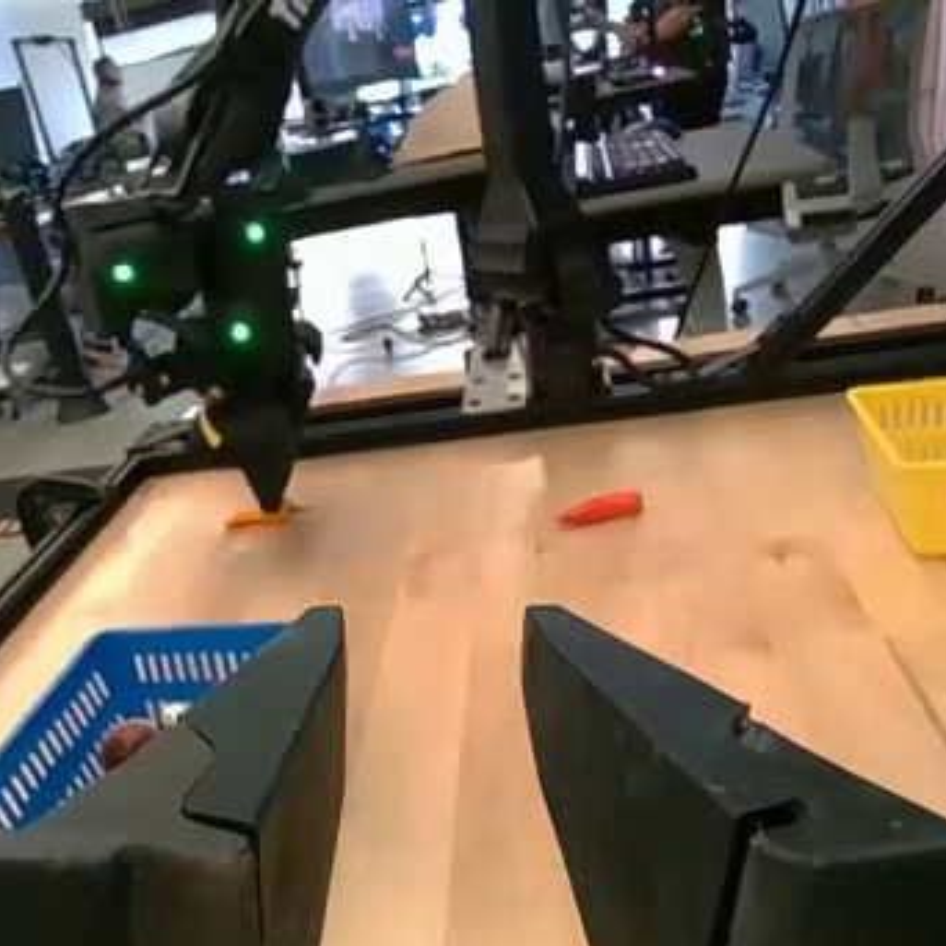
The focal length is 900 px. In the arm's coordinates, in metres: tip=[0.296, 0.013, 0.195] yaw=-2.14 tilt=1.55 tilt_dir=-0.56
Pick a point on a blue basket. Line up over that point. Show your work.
Blue basket: at (142, 668)
Where the gripper would land: below the picture
Offset right in the picture ≈ -0.145 m
Offset up in the picture ≈ 0.277 m
Picture right, in the arm's axes = (cos(yaw), sin(yaw)) = (cos(-2.14), sin(-2.14)) = (-0.539, -0.842)
Picture up, in the arm's axes = (-sin(yaw), cos(yaw)) = (0.842, -0.539)
Move = offset right × picture right + offset up × picture up = -0.145 × (-0.539, -0.842) + 0.277 × (0.842, -0.539) = (0.311, -0.027) m
Target = tip + move = (0.296, 0.013) + (0.311, -0.027) = (0.607, -0.014) m
Length of the move = √(0.311² + (-0.027)²) = 0.312 m
Lined up already (within 0.02 m)? 0.312 ≥ 0.02, so no
